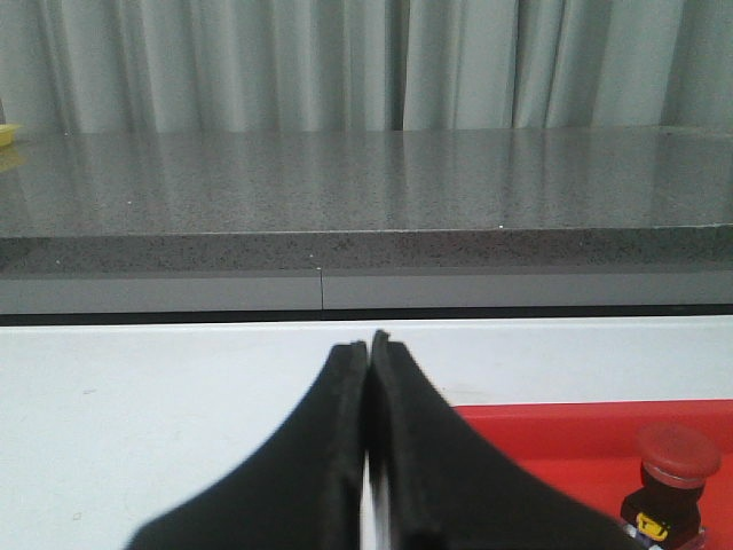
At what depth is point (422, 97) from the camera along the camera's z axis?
1107 millimetres

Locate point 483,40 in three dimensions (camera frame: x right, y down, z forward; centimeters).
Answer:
(21.9, -39.4, 106.5)

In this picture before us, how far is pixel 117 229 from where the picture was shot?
557mm

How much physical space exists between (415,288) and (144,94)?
2.718 feet

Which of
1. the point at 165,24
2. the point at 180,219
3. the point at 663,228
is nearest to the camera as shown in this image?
the point at 663,228

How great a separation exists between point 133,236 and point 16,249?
0.376 feet

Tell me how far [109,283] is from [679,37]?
108.8 centimetres

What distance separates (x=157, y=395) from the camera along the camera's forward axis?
461 millimetres

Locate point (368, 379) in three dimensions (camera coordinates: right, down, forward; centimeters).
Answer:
(0.0, 2.6, 11.1)

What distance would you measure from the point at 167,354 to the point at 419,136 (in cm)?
67.4

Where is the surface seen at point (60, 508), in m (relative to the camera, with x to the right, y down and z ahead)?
(-0.192, 0.161, 0.353)

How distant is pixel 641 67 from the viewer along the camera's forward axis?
110.5cm

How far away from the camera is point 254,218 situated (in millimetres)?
585

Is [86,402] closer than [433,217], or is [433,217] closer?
[86,402]

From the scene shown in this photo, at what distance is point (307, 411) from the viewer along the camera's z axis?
0.089 metres

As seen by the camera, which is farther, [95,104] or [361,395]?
[95,104]

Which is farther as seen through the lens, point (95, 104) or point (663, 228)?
point (95, 104)

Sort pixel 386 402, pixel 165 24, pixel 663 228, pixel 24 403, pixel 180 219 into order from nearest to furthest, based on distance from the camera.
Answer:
1. pixel 386 402
2. pixel 24 403
3. pixel 663 228
4. pixel 180 219
5. pixel 165 24

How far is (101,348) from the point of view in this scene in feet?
1.747

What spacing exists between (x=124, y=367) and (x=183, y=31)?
804mm

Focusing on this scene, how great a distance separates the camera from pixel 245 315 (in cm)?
58.4

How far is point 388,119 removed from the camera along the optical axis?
3.679 feet

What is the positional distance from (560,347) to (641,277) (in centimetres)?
12.2
